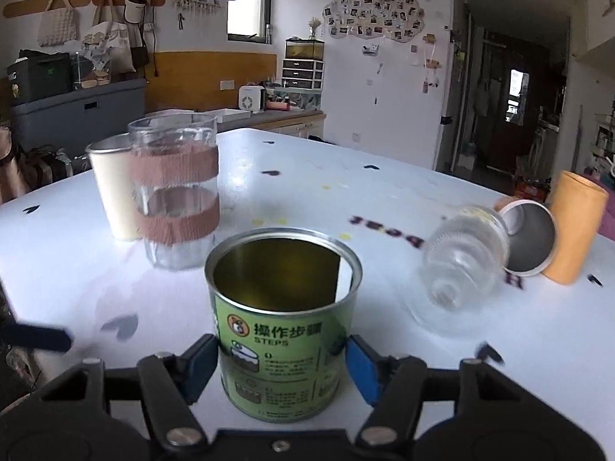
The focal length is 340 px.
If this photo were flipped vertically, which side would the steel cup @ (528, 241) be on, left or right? right
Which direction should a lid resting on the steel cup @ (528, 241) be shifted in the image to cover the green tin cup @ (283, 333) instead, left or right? left
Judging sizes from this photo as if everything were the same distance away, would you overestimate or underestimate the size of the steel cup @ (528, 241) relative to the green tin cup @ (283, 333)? underestimate
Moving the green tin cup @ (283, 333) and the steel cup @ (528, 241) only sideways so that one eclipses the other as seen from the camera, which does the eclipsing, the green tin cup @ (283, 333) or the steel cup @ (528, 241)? the green tin cup
